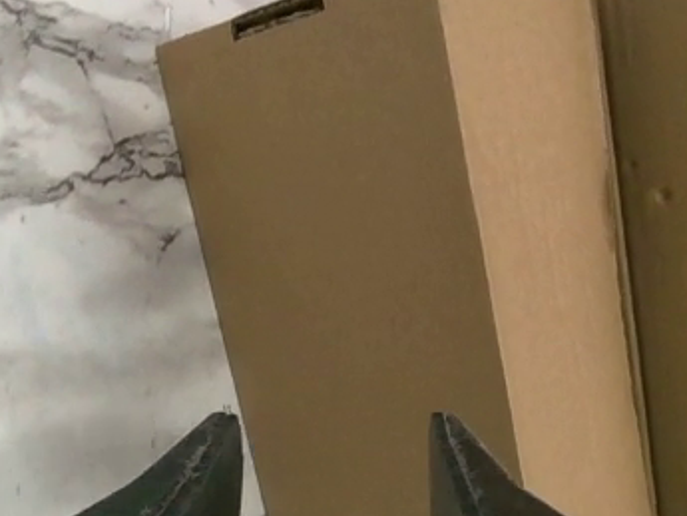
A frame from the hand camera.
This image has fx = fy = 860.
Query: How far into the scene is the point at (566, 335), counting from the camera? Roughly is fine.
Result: Approximately 19cm.
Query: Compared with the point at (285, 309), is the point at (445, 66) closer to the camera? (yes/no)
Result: Yes.
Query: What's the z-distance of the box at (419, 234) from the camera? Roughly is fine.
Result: Approximately 17cm.
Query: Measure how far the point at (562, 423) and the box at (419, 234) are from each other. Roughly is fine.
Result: Approximately 5cm.
